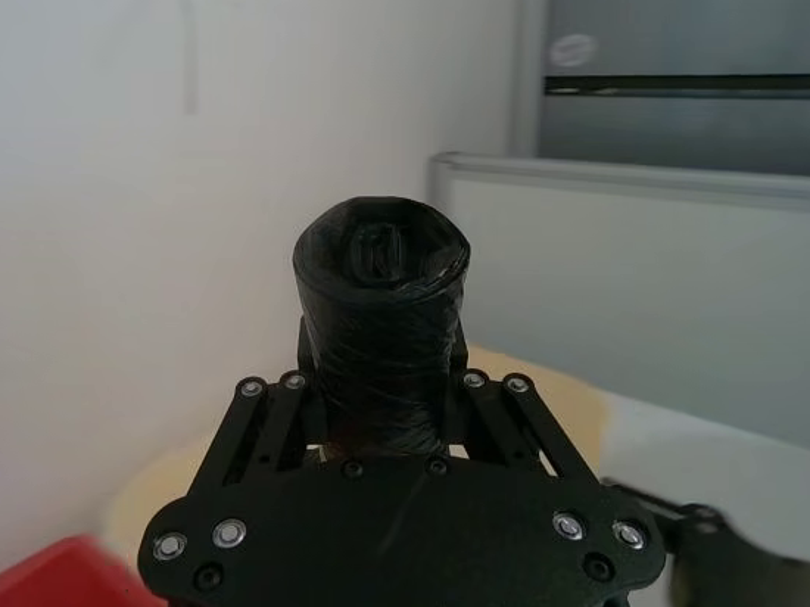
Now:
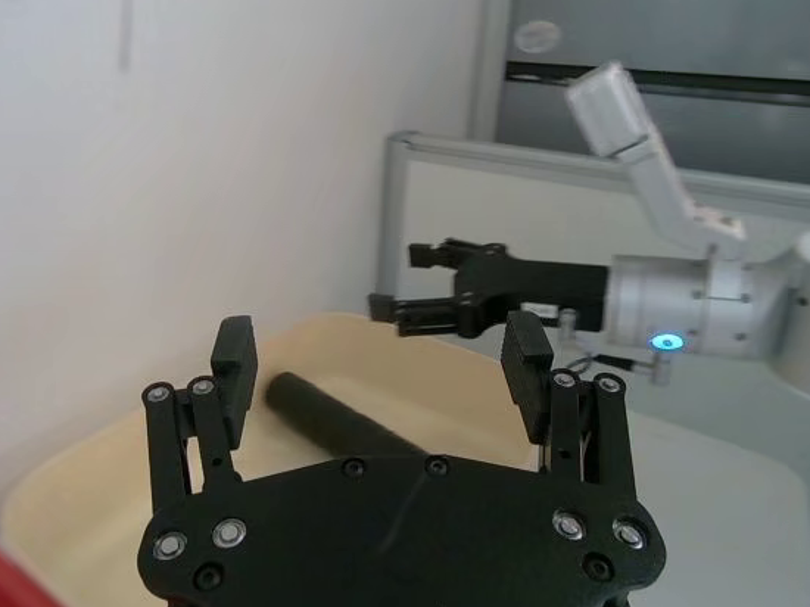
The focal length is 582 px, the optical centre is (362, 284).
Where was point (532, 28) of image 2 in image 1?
[567, 43]
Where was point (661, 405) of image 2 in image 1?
[720, 409]
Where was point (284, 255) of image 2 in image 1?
hidden
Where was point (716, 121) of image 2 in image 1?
[762, 120]
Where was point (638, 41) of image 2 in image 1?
[675, 47]
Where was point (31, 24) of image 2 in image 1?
[113, 85]
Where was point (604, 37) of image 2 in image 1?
[641, 45]
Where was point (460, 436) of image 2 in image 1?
hidden
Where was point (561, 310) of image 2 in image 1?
moved
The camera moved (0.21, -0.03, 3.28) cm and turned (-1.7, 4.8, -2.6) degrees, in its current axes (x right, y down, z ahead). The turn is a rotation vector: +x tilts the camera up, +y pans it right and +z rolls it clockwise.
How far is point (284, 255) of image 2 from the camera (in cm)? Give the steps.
In image 1: hidden, so can't triangulate
Depth ≈ 66.4 cm
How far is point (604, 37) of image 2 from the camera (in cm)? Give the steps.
In image 1: (641, 45)
Lens distortion: small
Corrected for the turn = (641, 45) rotated by (1.7, -4.8, 2.6) degrees = (597, 45)
Parallax in y = 45 − 37 = 8 px, too small to triangulate
Depth ≈ 93.6 cm
